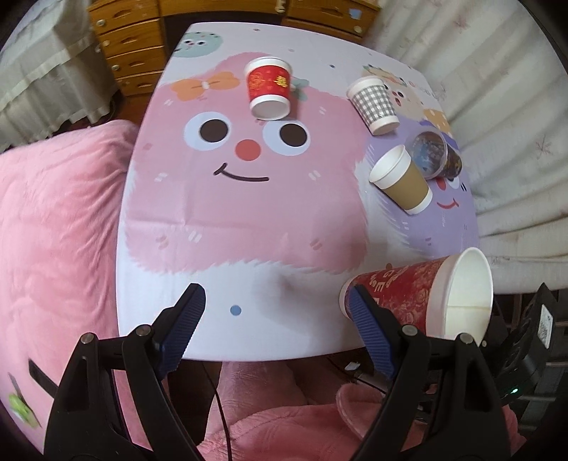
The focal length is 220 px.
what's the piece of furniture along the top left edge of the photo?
It's a wooden cabinet with drawers.
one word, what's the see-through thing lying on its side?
Cup
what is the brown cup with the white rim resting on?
It's lying on the table with the cartoon face print.
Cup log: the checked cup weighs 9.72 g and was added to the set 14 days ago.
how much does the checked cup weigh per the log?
The checked cup weighs 9.72 g.
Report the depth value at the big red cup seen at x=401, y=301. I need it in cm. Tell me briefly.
The camera sees the big red cup seen at x=401, y=301 at a depth of 16.2 centimetres.
